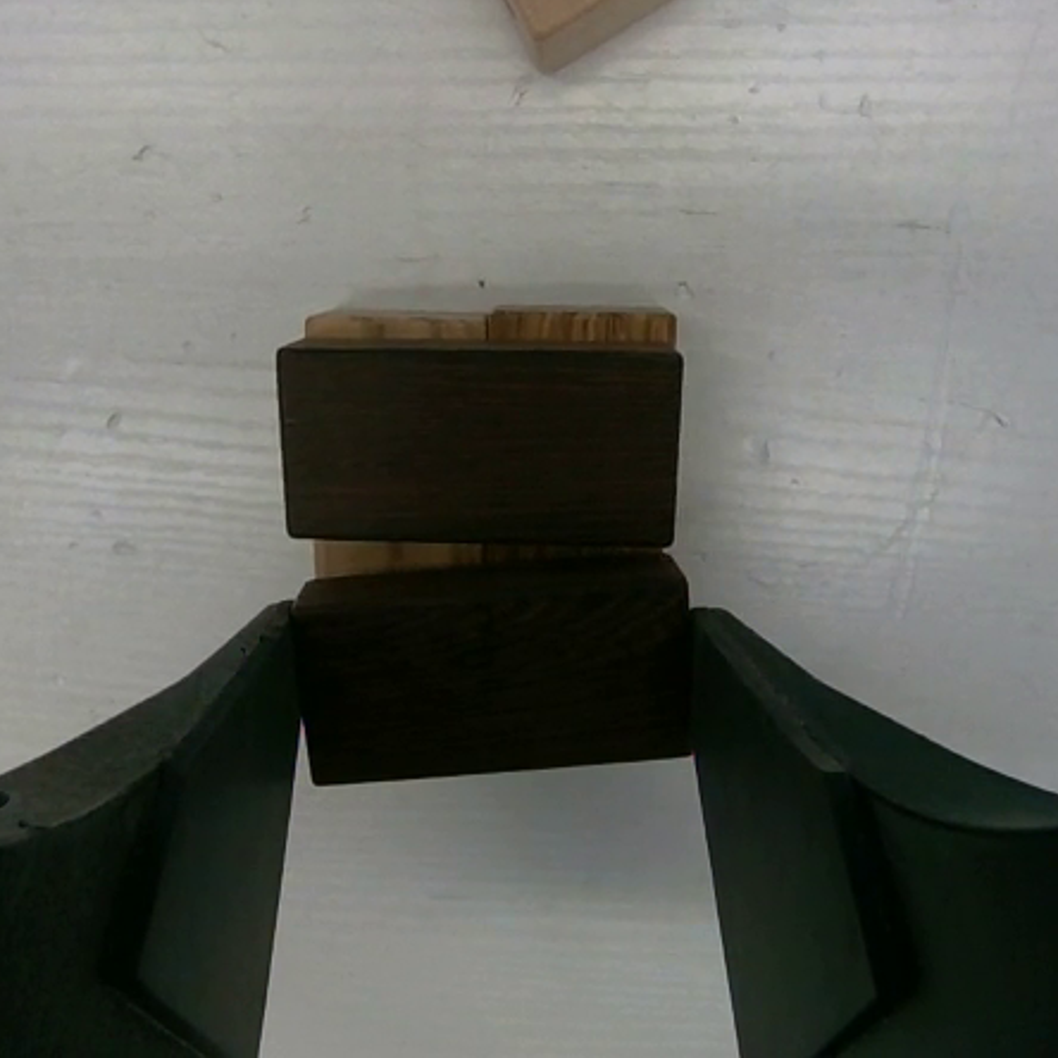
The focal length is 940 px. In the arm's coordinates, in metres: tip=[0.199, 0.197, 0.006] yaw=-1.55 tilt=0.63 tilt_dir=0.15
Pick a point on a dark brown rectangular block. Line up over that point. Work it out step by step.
Dark brown rectangular block: pixel (492, 661)
Spot straight below the gripper: (505, 613)
Error right in the image: about -0.001 m
Error up in the image: about -0.003 m
Image right, in the arm's axes = (cos(yaw), sin(yaw)) = (cos(-1.55), sin(-1.55)) = (0.021, -1.000)
Image up, in the arm's axes = (-sin(yaw), cos(yaw)) = (1.000, 0.021)
Move = error right * image right + error up * image up = -0.001 * (0.021, -1.000) + (-0.003) * (1.000, 0.021) = (-0.003, 0.001) m
Target = tip + move = (0.199, 0.197) + (-0.003, 0.001) = (0.196, 0.198) m
Length of the move = sqrt((-0.003)^2 + 0.001^2) = 0.003 m
Lined up before the move (within 0.02 m)? 0.003 < 0.02, so yes
